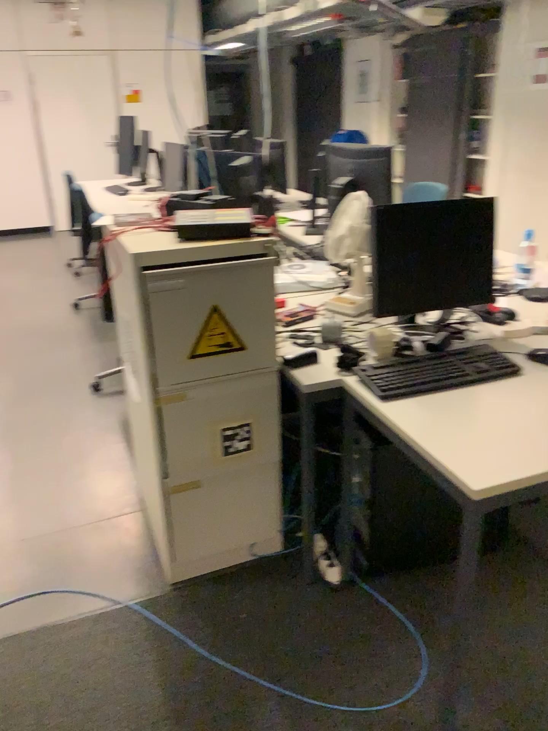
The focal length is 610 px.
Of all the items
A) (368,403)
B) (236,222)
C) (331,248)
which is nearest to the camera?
(368,403)

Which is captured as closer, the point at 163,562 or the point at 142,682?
the point at 142,682

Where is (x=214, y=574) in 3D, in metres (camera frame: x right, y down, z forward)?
(-0.20, 0.73, 2.04)

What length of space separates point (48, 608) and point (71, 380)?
5.88 feet

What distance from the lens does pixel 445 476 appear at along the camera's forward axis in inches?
50.4

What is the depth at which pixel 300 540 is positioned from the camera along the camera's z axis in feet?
7.19

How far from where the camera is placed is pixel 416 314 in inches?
80.7

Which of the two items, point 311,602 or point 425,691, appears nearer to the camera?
point 425,691

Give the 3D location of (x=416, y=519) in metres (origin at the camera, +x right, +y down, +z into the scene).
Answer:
(0.48, 0.54, 2.01)

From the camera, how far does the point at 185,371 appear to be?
5.64 ft

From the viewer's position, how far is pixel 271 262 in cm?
175

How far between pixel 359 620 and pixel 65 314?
3587 mm

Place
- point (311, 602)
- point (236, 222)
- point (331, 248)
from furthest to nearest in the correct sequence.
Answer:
1. point (331, 248)
2. point (311, 602)
3. point (236, 222)

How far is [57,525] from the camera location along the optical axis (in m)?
2.31

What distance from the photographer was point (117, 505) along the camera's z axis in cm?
242

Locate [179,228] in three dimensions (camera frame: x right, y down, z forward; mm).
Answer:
(-265, -367, 1726)

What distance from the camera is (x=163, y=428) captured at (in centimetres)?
175

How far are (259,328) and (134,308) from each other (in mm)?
361

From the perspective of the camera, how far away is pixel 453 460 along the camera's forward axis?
1338 mm

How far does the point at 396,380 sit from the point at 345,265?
2.10ft

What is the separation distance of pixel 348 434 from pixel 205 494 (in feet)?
1.62

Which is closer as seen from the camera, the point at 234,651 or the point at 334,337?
the point at 234,651

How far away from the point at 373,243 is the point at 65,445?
177 centimetres
